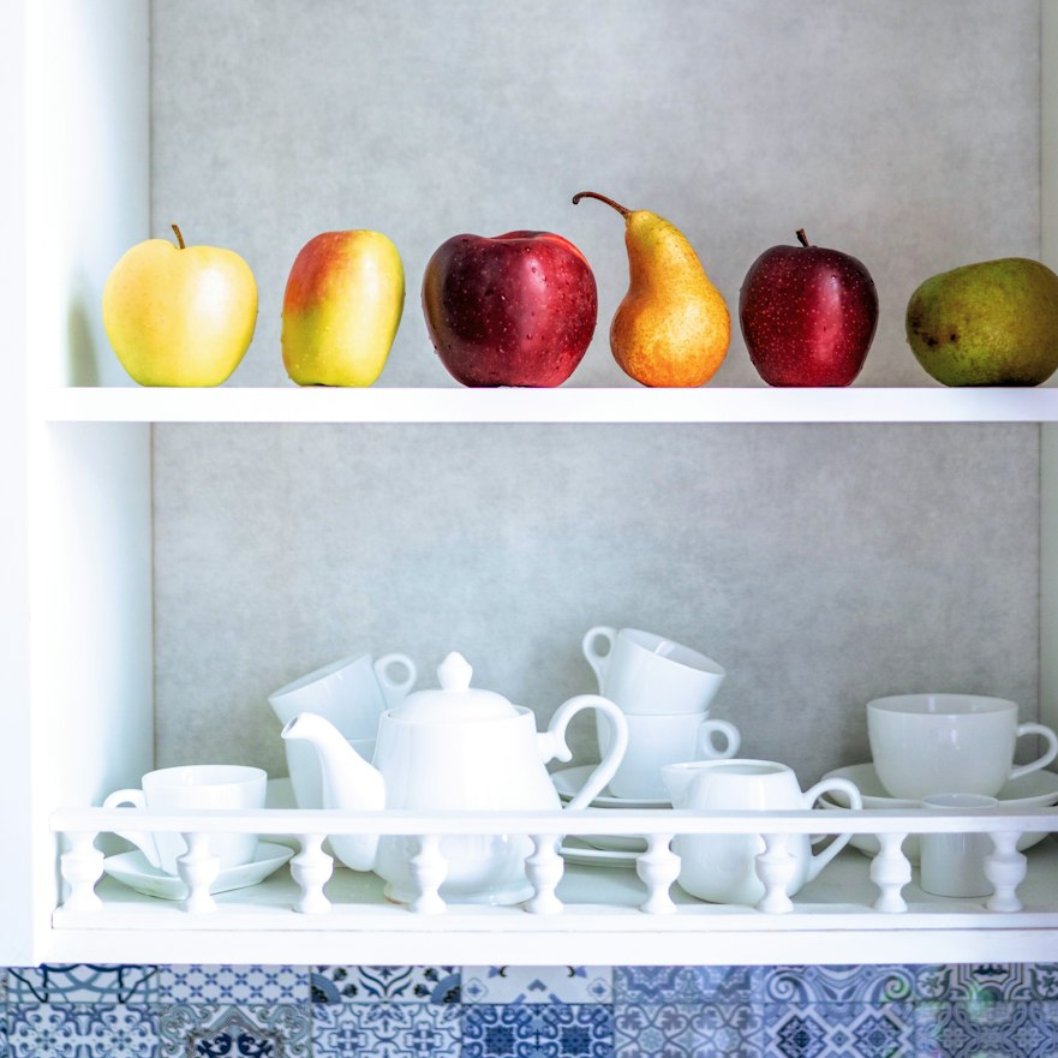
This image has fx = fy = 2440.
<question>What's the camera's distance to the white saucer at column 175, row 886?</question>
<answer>52.6 in or so.</answer>
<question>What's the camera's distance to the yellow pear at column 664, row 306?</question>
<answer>53.2 in or so.</answer>
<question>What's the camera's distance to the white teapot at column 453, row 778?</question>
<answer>52.3 in or so.</answer>
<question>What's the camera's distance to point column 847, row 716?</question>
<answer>60.7 in or so.</answer>
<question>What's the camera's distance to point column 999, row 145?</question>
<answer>61.7 in or so.</answer>
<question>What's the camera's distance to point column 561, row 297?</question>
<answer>52.7 in or so.</answer>
